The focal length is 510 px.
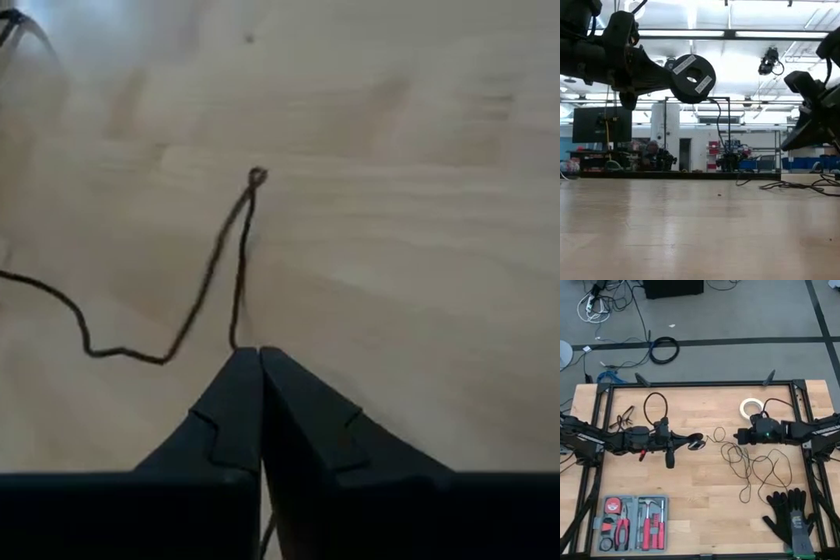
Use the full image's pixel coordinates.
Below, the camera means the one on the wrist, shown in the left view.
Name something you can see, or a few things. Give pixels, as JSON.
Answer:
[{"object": "cord", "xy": [240, 277]}]

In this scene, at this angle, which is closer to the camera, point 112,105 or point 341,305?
point 341,305

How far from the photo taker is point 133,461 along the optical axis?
0.224 meters

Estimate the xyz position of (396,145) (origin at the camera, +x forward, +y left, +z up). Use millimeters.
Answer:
(173, -37, 44)

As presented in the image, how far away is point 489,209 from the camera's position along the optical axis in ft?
0.492

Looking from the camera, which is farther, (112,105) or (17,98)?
(17,98)

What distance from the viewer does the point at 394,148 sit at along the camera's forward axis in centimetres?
17.3

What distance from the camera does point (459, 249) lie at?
0.500 ft

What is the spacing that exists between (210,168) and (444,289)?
0.403ft

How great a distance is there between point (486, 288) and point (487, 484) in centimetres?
11.6

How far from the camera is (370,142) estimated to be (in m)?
0.179

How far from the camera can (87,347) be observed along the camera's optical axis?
0.266m

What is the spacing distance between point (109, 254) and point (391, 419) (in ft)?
0.591

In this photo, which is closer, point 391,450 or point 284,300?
point 391,450

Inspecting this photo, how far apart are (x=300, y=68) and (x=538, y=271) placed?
12.2cm

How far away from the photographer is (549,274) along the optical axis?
0.449ft

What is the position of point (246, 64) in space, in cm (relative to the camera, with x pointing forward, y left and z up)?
(22.9, 1.6, 9.7)

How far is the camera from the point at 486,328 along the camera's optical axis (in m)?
0.143
